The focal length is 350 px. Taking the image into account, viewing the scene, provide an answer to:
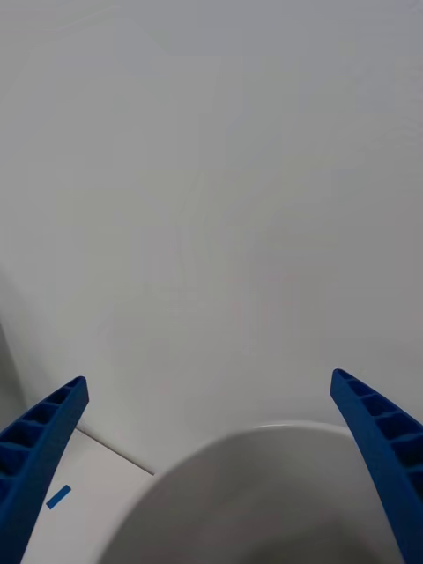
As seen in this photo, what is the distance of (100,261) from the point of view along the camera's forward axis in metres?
0.369

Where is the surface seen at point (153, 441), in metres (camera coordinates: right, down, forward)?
(-0.078, 0.219, 0.475)

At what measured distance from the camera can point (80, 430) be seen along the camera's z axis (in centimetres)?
64.5

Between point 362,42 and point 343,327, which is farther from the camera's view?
point 343,327

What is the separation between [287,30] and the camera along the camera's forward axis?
0.576ft

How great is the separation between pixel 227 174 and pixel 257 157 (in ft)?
0.085

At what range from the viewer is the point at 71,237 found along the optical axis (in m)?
0.383

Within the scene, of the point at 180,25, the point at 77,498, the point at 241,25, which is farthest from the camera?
the point at 77,498

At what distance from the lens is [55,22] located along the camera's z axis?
0.268 m

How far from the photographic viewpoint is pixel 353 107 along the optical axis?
17.4 centimetres

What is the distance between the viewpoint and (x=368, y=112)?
17.2cm

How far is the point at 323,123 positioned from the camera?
0.610 feet

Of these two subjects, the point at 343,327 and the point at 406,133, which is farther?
the point at 343,327

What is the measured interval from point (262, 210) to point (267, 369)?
0.134 meters

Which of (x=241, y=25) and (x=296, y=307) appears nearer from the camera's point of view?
(x=241, y=25)

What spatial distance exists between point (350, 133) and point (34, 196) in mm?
348

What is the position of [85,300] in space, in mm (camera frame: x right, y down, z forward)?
(-152, 21, 422)

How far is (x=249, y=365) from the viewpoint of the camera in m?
0.298

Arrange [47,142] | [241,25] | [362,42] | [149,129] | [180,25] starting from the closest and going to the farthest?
[362,42], [241,25], [180,25], [149,129], [47,142]

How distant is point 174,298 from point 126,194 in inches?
4.00

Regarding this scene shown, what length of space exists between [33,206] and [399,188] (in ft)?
1.255

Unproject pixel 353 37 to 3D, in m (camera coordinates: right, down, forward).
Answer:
(0.067, -0.115, 0.161)

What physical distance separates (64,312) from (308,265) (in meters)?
0.365
